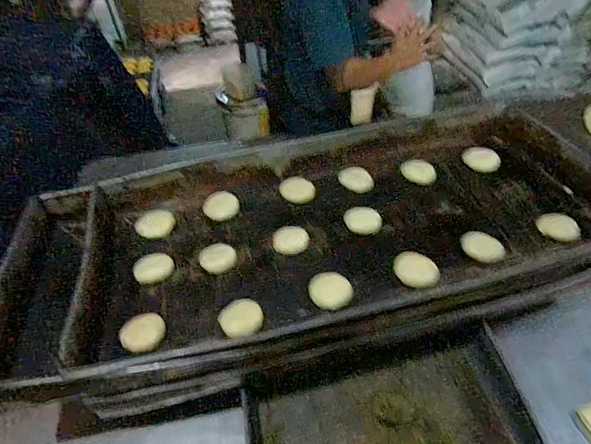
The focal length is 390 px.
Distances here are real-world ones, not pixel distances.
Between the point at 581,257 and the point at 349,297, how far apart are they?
37.2 centimetres

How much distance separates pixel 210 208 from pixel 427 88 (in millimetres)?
1980

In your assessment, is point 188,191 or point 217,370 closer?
point 217,370

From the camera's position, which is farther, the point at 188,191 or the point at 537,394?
the point at 188,191

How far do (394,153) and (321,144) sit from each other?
0.458 ft

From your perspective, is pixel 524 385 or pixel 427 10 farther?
pixel 427 10

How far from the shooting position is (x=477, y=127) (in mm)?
795

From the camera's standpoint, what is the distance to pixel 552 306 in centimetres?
60.4

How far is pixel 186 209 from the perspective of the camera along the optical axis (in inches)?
27.46

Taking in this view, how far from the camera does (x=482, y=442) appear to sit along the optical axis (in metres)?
0.526

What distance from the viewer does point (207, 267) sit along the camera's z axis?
0.608 m

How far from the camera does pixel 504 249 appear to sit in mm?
588

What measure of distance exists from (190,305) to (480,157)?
58.7 centimetres

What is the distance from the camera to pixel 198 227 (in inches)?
26.76

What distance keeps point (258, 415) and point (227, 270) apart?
21.6 cm

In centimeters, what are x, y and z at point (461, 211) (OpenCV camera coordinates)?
(27.9, -1.8, 65.9)

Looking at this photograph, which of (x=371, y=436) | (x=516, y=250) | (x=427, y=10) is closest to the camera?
(x=371, y=436)

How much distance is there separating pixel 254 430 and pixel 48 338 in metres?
0.318

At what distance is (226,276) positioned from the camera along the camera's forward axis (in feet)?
2.037

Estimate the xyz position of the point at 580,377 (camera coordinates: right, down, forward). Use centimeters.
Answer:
(41.4, 22.6, 56.8)

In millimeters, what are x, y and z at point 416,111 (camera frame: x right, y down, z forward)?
(703, -642, 2274)

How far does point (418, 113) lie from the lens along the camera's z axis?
7.440 ft

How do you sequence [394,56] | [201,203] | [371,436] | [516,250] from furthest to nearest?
[394,56] > [201,203] > [516,250] > [371,436]
